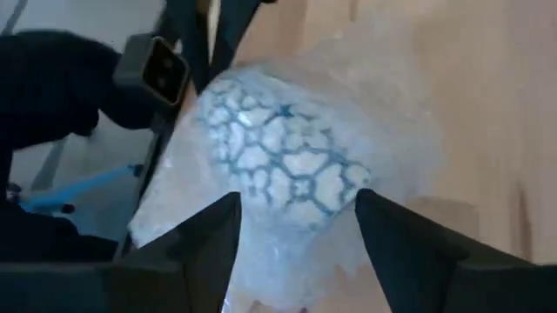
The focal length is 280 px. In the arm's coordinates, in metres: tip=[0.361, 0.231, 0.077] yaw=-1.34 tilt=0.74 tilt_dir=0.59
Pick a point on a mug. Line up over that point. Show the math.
Mug: pixel (278, 156)
Going straight down, the gripper lands at: (310, 208)
Error right in the picture ≈ -0.013 m
Error up in the picture ≈ 0.023 m
Picture right, in the arm's axes = (cos(yaw), sin(yaw)) = (cos(-1.34), sin(-1.34)) = (0.229, -0.973)
Picture up, in the arm's axes = (-sin(yaw), cos(yaw)) = (0.973, 0.229)
Move = error right × picture right + error up × picture up = -0.013 × (0.229, -0.973) + 0.023 × (0.973, 0.229) = (0.019, 0.018) m
Target = tip + move = (0.361, 0.231) + (0.019, 0.018) = (0.380, 0.249) m
Distance to move = √(0.019² + 0.018²) = 0.026 m
Lined up to begin with (within 0.02 m)? 0.026 ≥ 0.02, so no
